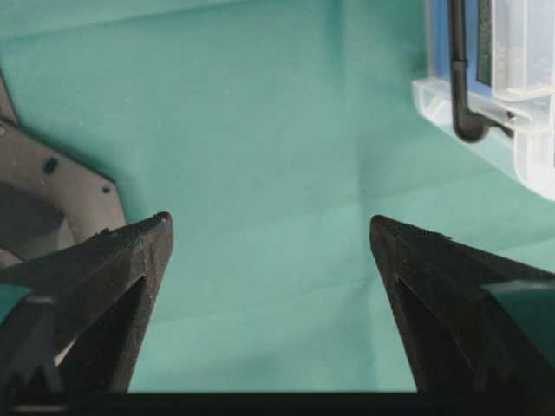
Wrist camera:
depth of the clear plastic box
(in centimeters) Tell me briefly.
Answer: The clear plastic box lies at roughly 26 centimetres from the camera.
